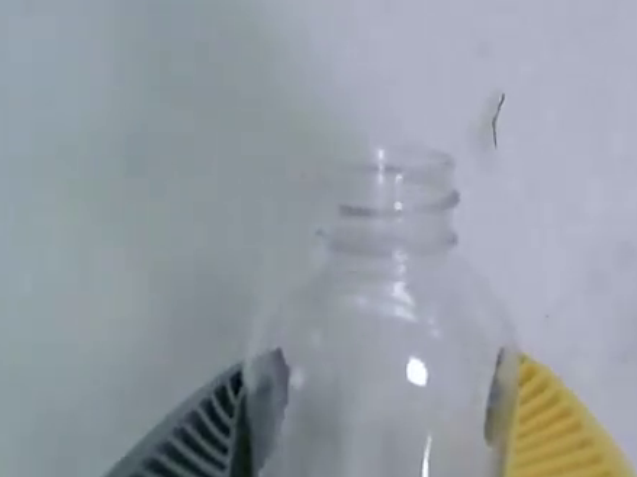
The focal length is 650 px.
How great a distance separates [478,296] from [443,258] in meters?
0.014

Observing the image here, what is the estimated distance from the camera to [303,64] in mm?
209

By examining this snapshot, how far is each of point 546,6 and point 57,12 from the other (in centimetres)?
17.1

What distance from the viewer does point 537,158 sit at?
181 millimetres

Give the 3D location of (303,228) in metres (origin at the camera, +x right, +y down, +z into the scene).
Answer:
(-0.005, -0.003, 0.207)

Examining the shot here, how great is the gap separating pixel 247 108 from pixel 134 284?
73mm

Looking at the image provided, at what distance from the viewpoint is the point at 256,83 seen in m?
0.216

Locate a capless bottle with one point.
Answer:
[379, 287]

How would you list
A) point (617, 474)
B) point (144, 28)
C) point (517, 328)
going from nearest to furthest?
point (617, 474), point (517, 328), point (144, 28)

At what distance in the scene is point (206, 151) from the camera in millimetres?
222

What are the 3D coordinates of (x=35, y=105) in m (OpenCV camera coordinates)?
(-0.103, -0.048, 0.251)

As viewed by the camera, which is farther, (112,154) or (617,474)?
(112,154)

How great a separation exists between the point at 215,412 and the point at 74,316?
14.9 cm

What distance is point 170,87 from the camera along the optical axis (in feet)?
0.748

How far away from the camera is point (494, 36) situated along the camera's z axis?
18.7cm

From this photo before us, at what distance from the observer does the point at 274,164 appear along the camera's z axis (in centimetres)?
21.2

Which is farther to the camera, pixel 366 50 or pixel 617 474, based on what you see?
pixel 366 50

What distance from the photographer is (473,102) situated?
0.188 m
